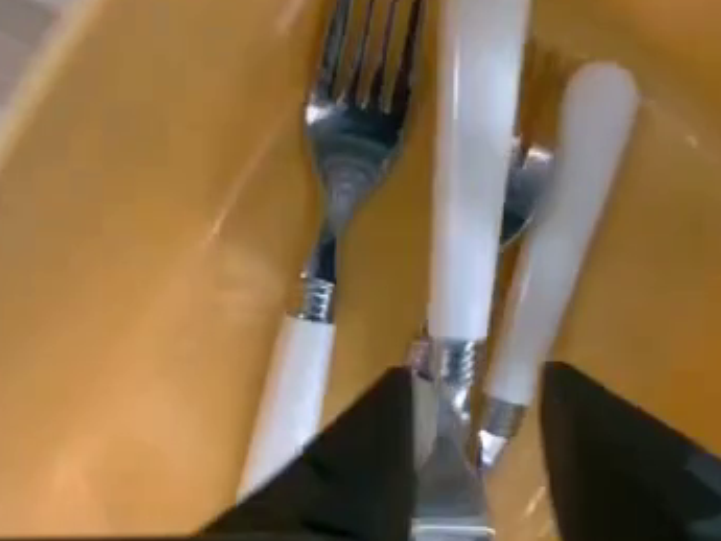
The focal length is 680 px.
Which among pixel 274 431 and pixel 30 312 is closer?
pixel 30 312

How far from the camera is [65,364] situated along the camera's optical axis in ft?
0.524

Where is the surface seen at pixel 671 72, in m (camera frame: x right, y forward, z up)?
(0.076, 0.160, 0.048)

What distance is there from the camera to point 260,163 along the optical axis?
17.1cm

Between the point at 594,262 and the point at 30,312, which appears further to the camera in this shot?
the point at 594,262

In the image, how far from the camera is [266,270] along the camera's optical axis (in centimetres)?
17.2

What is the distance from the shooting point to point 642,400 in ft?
0.553

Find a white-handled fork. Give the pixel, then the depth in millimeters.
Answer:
(471,151), 132 millimeters

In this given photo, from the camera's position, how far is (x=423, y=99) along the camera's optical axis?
169 millimetres

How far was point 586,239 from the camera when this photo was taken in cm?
16.2

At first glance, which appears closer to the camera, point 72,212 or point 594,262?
point 72,212

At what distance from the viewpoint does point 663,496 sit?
0.062 meters

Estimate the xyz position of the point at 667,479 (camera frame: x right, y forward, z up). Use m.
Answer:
(0.031, 0.065, -0.021)

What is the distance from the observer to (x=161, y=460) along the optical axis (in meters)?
0.175

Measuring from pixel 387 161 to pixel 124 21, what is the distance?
74mm

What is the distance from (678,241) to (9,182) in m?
0.149

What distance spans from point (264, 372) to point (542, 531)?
8.4 centimetres
